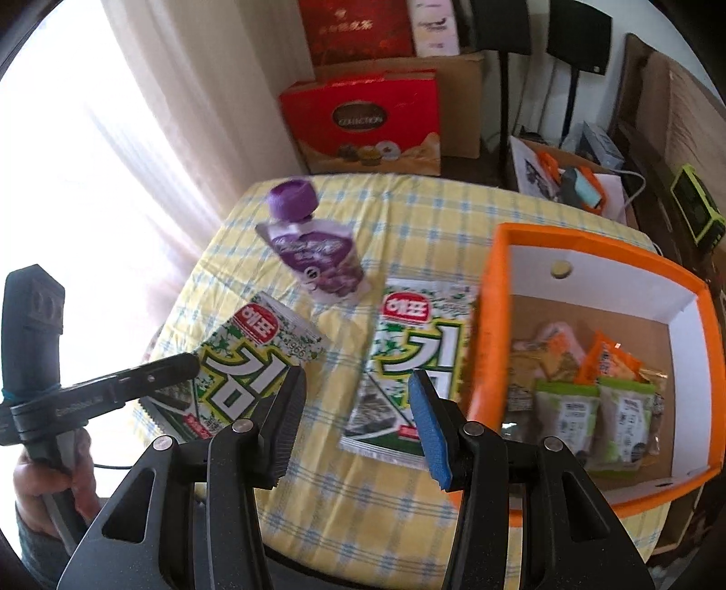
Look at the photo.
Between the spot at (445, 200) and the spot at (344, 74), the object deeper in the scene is the spot at (344, 74).
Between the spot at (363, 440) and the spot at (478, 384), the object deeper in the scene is the spot at (363, 440).
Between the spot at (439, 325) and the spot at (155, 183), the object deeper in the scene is the spot at (155, 183).
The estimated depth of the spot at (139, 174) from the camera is 275 mm.
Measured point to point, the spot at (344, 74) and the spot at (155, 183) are 444 mm apart.
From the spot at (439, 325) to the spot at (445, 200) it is 158 mm.
